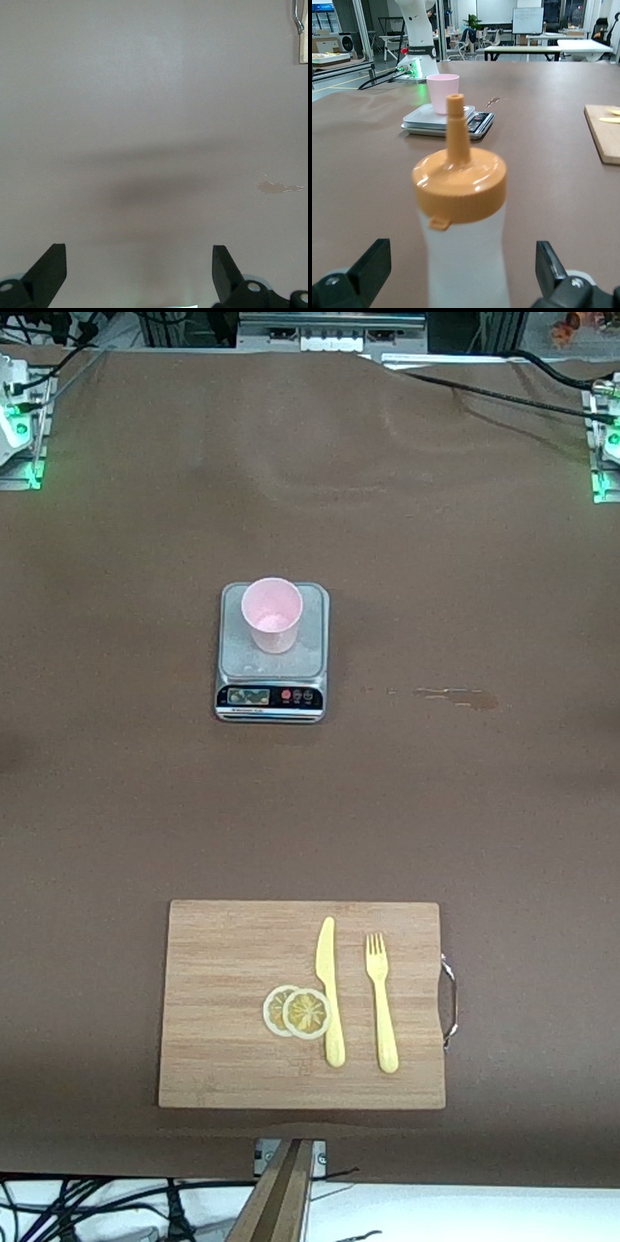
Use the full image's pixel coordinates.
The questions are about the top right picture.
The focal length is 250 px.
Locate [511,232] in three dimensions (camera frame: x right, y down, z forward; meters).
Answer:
(0.056, 0.096, 0.301)

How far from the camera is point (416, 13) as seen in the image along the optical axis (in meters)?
1.036

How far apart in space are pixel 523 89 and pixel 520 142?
498mm

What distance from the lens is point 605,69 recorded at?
1.348 metres

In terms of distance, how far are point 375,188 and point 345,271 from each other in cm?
15.5

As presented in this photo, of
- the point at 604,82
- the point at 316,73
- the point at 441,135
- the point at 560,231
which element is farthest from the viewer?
the point at 316,73

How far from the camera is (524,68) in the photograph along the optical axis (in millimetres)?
1413

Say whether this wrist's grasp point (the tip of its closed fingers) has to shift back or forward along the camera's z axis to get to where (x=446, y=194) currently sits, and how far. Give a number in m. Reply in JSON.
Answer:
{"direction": "back", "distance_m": 0.046}

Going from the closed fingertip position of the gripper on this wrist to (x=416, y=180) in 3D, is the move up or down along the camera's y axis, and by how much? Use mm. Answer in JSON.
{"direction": "up", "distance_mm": 47}

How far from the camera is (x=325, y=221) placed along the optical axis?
1.118ft

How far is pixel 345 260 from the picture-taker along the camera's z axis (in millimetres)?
280

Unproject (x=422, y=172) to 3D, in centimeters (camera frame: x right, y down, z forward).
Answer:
(-2.3, 1.0, 13.3)

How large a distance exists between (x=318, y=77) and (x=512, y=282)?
1800 millimetres

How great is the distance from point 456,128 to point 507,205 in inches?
9.71

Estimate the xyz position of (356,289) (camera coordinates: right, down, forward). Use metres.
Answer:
(-0.050, 0.062, 0.115)

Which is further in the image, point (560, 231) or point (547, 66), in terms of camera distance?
point (547, 66)

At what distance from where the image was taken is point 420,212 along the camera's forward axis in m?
0.132

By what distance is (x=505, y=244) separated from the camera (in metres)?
0.286

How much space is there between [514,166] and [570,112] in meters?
0.360

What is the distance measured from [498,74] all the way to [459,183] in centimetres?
123.2

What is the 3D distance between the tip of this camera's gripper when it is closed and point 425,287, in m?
0.115

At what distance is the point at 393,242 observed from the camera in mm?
300

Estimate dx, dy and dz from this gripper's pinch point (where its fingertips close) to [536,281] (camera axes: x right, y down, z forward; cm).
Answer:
(7.1, 6.6, 7.7)

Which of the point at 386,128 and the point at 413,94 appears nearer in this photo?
the point at 386,128

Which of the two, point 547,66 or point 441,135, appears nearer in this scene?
point 441,135

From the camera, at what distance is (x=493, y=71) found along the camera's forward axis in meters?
1.348

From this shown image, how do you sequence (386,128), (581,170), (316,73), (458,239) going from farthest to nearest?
(316,73)
(386,128)
(581,170)
(458,239)
